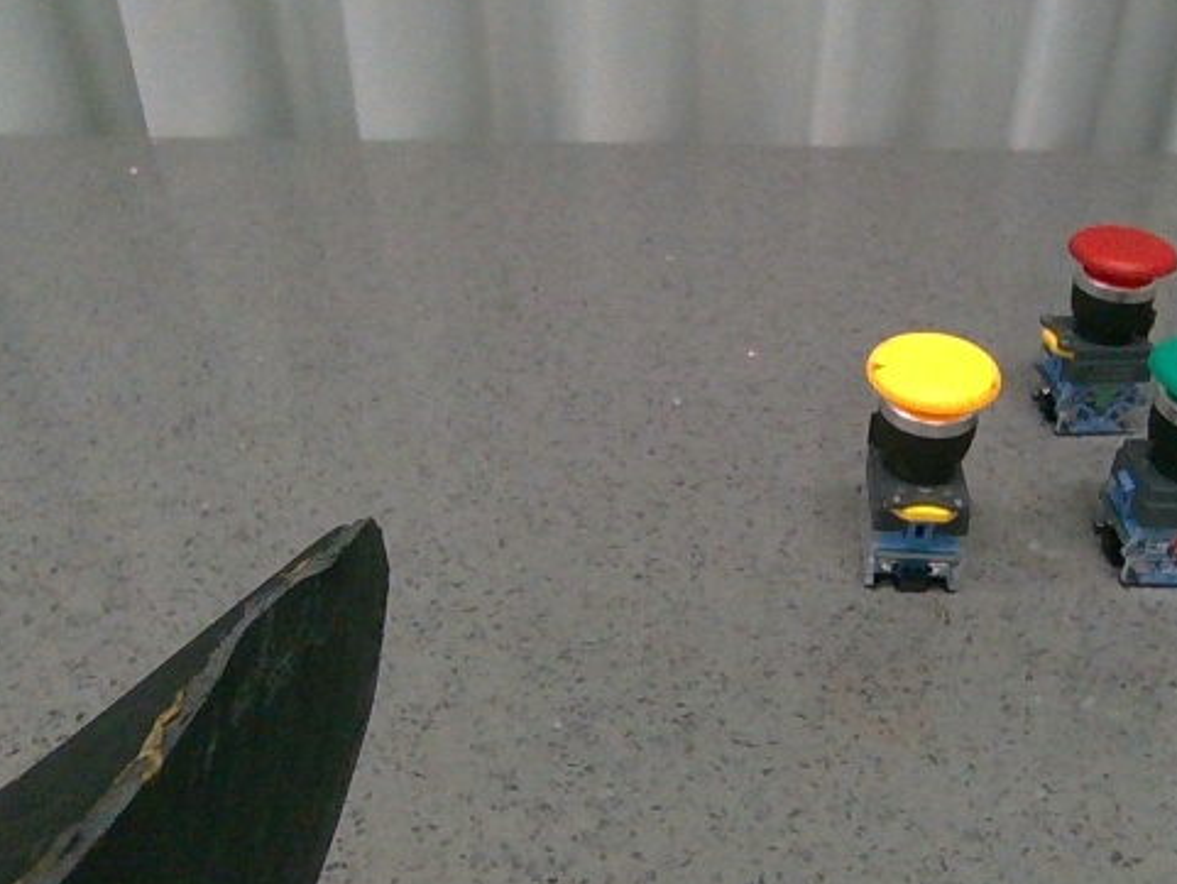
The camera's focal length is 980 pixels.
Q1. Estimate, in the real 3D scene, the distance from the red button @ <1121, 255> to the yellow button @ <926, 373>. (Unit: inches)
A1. approximately 4.8 inches

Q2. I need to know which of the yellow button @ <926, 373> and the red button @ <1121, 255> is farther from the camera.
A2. the red button

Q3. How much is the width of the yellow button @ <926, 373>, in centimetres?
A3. approximately 3.7 centimetres

